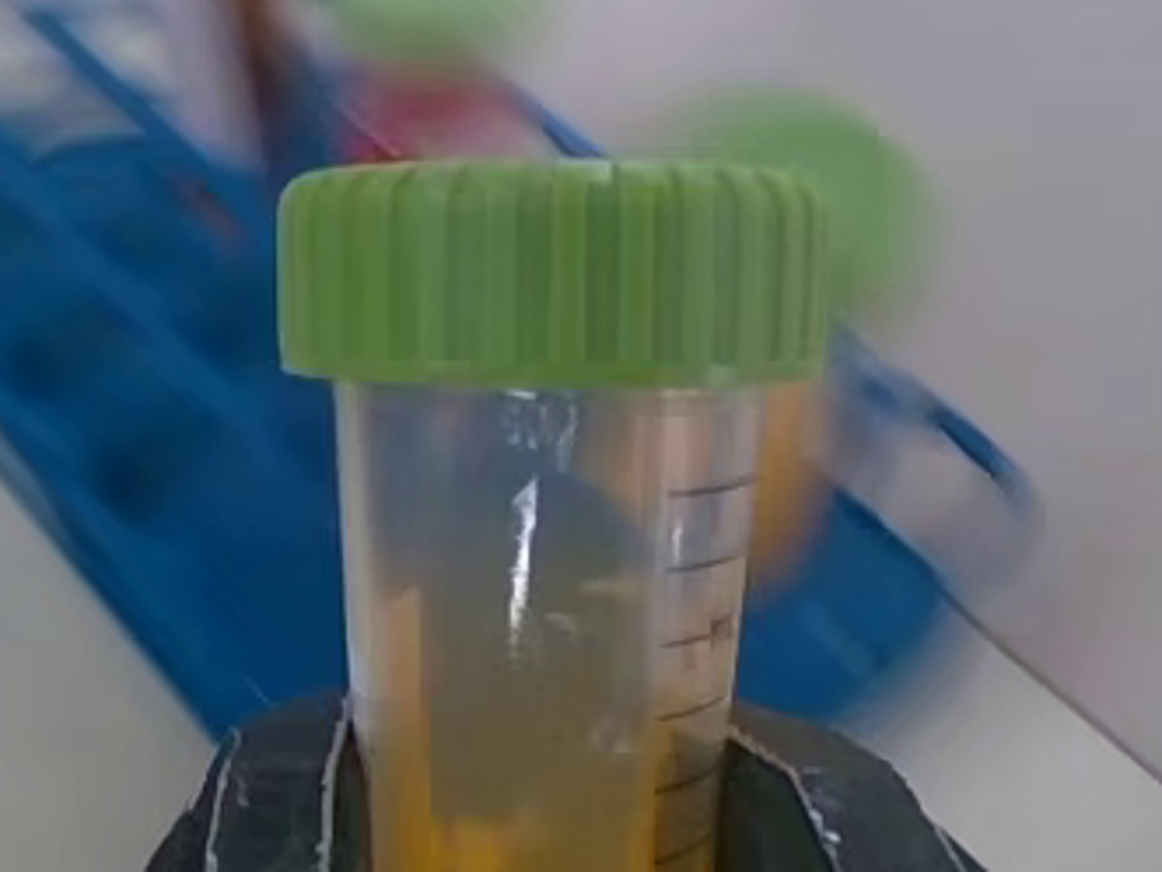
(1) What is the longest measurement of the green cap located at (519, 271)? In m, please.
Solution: That's around 0.032 m.
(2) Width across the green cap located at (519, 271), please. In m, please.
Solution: It measures about 0.012 m.
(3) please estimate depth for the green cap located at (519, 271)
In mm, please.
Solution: Estimated at 76 mm.
